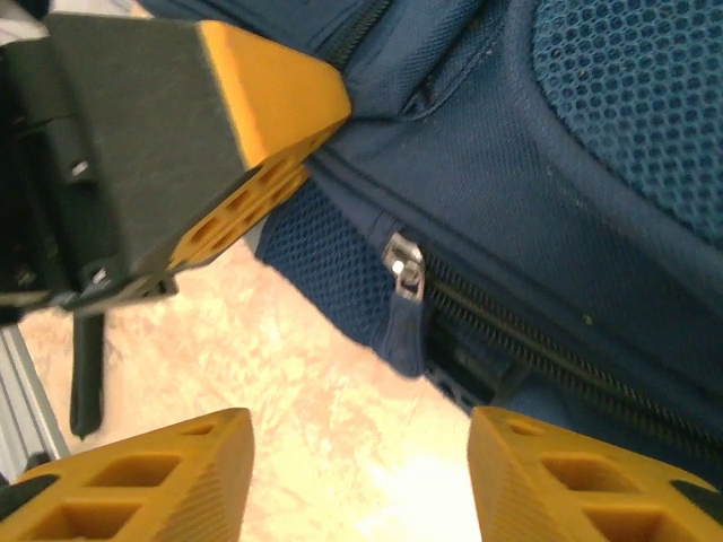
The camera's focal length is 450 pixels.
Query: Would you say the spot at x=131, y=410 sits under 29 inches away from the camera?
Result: Yes.
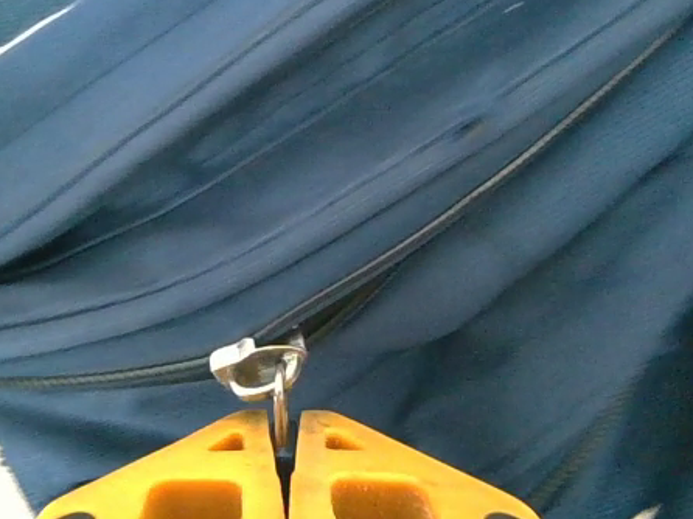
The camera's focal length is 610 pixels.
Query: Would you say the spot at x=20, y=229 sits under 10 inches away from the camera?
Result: Yes.
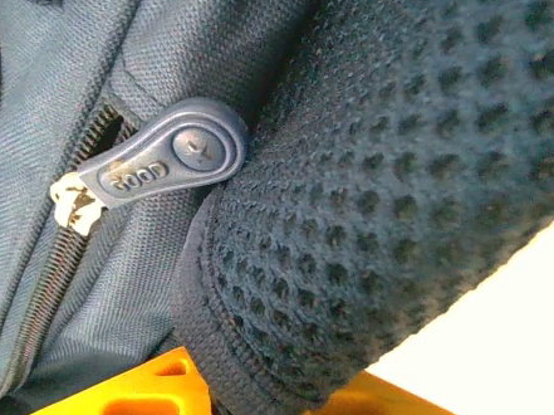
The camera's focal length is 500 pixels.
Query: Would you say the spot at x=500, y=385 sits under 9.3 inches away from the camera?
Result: Yes.
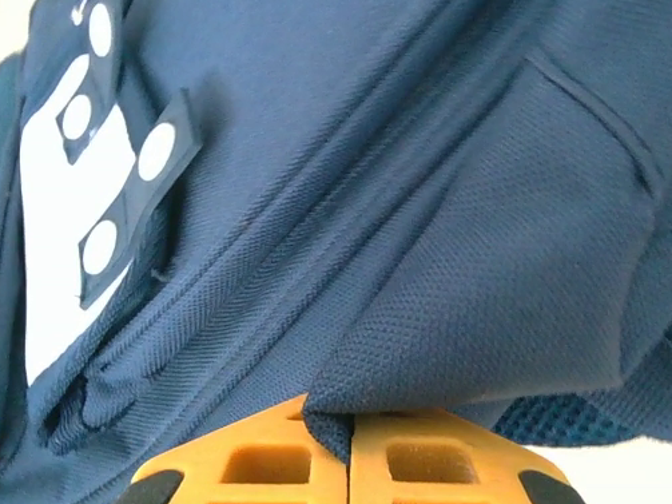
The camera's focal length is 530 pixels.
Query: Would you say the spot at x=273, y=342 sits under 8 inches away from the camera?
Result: Yes.
